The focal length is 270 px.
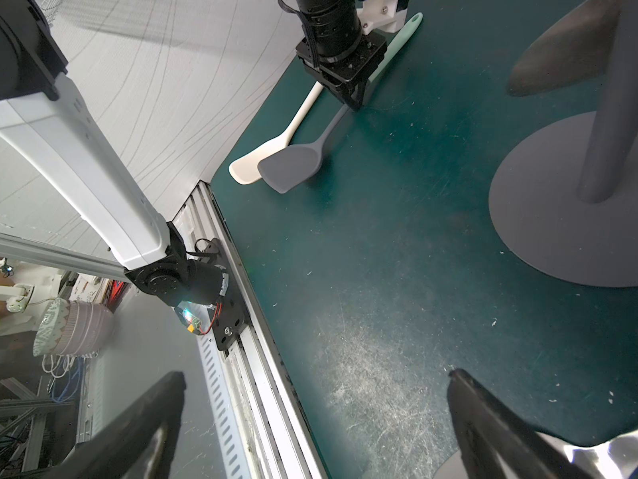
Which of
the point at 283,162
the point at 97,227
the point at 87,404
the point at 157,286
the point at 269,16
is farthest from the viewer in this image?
the point at 87,404

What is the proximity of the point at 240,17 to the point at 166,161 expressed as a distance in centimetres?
31.8

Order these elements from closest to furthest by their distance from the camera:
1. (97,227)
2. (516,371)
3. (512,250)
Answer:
1. (516,371)
2. (512,250)
3. (97,227)

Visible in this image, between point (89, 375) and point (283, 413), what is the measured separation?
26.26 inches

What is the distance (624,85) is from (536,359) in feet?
0.571

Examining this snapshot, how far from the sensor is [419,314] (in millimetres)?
269

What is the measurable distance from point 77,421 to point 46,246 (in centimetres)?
39.5

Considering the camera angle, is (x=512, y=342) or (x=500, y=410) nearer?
(x=500, y=410)

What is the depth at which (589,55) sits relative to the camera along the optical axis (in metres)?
0.151

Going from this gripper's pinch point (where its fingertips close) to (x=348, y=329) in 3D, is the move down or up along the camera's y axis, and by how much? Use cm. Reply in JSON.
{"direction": "down", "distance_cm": 4.6}

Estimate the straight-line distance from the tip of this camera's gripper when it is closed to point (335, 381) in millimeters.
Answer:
225

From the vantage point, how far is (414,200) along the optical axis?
312 mm

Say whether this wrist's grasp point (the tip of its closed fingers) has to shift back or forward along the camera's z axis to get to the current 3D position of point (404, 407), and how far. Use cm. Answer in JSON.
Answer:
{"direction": "forward", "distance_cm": 15.6}

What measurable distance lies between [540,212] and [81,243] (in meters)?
0.820

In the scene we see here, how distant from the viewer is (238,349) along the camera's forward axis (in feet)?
1.310

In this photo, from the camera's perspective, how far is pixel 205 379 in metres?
0.420

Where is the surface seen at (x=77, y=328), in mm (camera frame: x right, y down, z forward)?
(-545, 186, 595)

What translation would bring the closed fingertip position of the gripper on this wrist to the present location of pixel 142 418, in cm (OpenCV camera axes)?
(-4.7, -0.3, -2.3)

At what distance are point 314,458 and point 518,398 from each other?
7.88 inches

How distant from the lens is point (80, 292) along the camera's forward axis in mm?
824

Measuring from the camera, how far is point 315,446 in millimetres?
295

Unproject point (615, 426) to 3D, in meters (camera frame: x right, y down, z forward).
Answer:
(0.189, 0.112, 0.179)

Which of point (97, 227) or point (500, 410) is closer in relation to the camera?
point (500, 410)

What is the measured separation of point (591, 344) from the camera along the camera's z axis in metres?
0.196

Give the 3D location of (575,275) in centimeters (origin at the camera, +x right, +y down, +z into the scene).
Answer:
(19.6, 2.6, 21.1)

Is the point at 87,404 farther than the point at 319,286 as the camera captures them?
Yes

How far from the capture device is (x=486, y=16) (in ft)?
1.092
